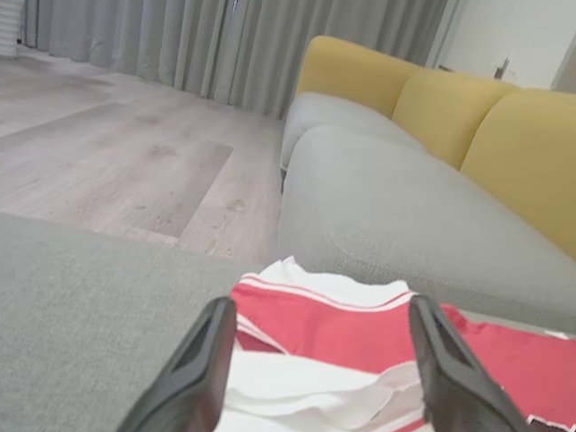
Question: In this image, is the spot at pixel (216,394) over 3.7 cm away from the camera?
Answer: Yep.

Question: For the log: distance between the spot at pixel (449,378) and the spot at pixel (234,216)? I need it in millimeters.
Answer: Around 1434 mm.

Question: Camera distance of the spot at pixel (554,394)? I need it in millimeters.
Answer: Around 291 mm.

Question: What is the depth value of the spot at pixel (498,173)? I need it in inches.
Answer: Around 52.2 in.

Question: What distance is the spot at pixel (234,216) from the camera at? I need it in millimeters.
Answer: Around 1495 mm.

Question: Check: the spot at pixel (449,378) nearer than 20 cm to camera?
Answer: Yep.

